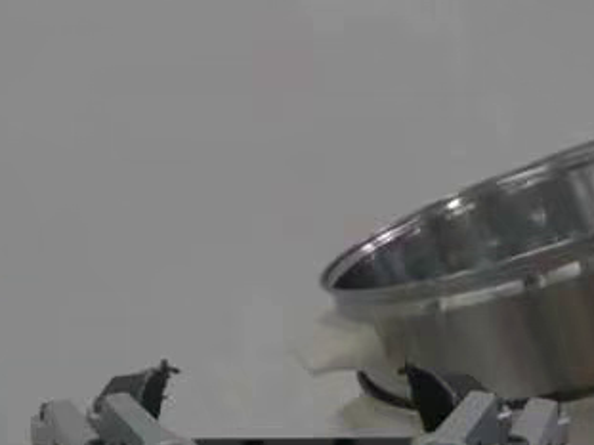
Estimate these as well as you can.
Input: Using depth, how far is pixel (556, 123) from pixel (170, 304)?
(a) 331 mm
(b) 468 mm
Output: b
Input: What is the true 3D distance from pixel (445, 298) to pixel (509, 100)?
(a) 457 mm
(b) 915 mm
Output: a
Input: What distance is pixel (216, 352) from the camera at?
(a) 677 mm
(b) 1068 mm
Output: a
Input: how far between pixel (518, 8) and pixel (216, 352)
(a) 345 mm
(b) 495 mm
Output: b
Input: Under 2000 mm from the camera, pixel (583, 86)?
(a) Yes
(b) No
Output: a
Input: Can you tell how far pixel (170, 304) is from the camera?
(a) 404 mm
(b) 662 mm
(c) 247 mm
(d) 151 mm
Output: b
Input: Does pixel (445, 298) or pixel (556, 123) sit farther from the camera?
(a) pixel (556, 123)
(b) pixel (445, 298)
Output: a
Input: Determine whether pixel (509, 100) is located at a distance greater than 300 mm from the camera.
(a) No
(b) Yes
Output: b
